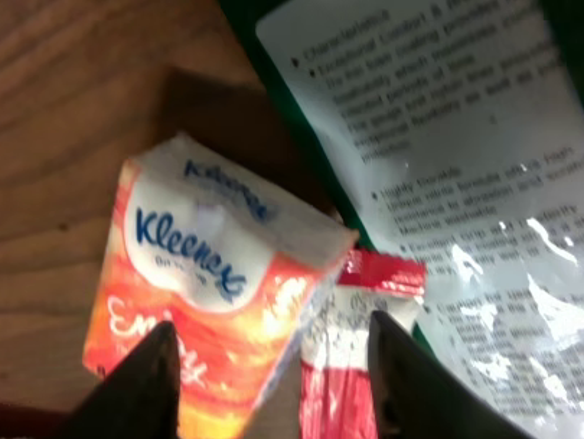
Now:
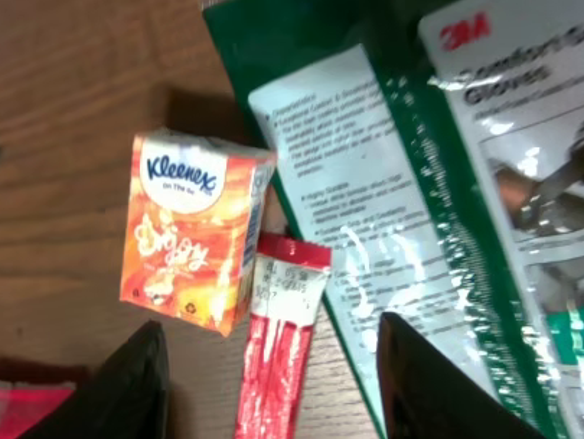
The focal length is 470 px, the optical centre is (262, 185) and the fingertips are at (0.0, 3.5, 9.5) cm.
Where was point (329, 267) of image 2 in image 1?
[424, 293]
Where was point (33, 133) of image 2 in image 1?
out of view
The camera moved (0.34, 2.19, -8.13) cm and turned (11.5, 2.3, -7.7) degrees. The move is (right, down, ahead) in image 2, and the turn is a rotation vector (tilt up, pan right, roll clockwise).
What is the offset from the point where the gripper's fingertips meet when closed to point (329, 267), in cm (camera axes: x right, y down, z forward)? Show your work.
Same point in image 1: (424, 293)
Lens distortion: small
With the camera's turn undone = (424, 293) rotated by (-11.5, -2.3, 7.7) degrees = (391, 418)
Parallax in y = 418 - 267 = 151 px
Pixels from centre = 418 - 185 = 233 px
Depth = (focal length × move down - pixels from centre × move ahead) / parallax = (470 × 2.19 - 233 × (-8.13)) / 151 = (1029.3 - (-1894.29)) / 151 = 2923.59 / 151 = 19.4 cm
Right of the camera = (x - centre x) × depth / focal length = (329 - 262) × 19.4 / 470 = 2.8 cm
Down from the camera = (y - centre y) × depth / focal length = (267 - 185) × 19.4 / 470 = 3.4 cm
From the fingertips = (right, down, depth) - fingertips = (2.8, 3.4, 19.4) - (0.0, 3.5, 9.5) = (2.8, -0.1, 9.9) cm
Between the fingers? no
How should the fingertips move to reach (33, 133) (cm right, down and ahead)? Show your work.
Same point in image 1: out of view, so can't triangulate
Depth by eye ≈ 22.6 cm
Right of the camera = (x - centre x) × depth / focal length = (33 - 262) × 22.6 / 470 = -11.0 cm
Down from the camera = (y - centre y) × depth / focal length = (133 - 185) × 22.6 / 470 = -2.5 cm
From the fingertips = (right, down, depth) - fingertips = (-11.0, -2.5, 22.6) - (0.0, 3.5, 9.5) = (-11.0, -6.0, 13.1) cm
Between the fingers? no
